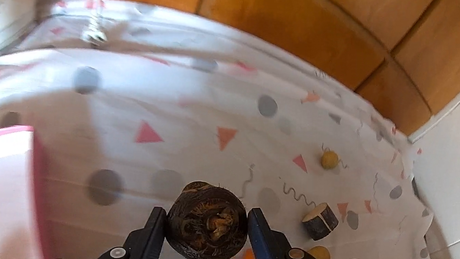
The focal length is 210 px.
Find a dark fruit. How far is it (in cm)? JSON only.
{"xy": [206, 225], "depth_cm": 10.5}
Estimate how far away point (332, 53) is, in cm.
32.5
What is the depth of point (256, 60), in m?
0.29
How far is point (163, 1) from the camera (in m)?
0.27
